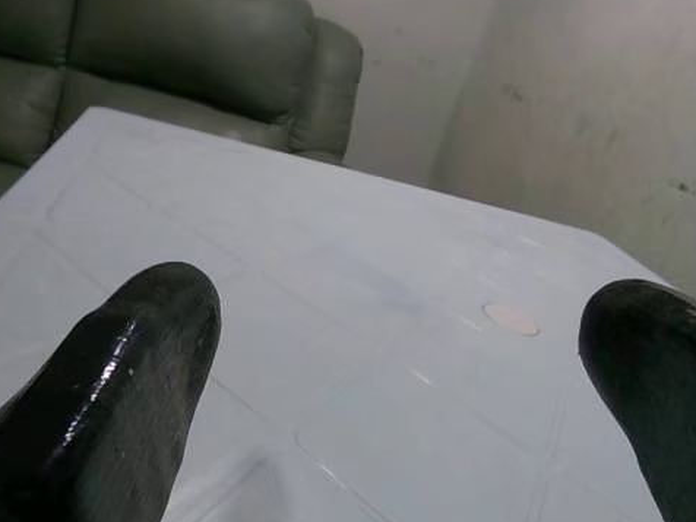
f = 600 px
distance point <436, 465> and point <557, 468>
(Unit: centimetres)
Around 7.6cm.
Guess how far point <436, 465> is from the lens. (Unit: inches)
It's roughly 11.3in from the lens.
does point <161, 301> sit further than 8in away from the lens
no
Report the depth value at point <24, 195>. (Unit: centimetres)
Estimated at 42.8cm.
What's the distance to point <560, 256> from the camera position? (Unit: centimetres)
75.0cm.
